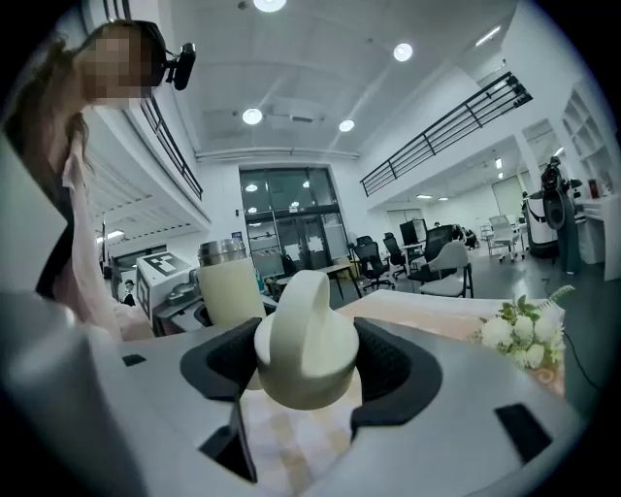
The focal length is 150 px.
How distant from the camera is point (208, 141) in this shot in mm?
3545

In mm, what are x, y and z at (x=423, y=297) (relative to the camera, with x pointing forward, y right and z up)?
(463, 446, -197)

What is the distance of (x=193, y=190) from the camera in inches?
127.68

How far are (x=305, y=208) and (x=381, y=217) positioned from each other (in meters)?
3.41

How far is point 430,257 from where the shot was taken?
168.4cm

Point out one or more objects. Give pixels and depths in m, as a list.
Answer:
- lid (303,334): 0.077 m

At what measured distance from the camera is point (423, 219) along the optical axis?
8.688ft

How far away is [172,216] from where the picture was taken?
2.67 metres

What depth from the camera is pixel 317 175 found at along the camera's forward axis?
5671 mm

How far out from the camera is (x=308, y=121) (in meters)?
3.44

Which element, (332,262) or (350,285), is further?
(332,262)

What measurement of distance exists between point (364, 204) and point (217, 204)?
17.797 feet

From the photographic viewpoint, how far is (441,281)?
1190 mm

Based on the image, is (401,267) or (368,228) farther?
(368,228)

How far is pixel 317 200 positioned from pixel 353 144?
9.340 ft

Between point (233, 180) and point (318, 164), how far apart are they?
10.865 ft

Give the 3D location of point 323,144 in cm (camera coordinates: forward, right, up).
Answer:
(497.2, 60.2, 396.0)

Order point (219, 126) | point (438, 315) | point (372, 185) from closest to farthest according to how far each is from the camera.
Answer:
point (438, 315) < point (219, 126) < point (372, 185)
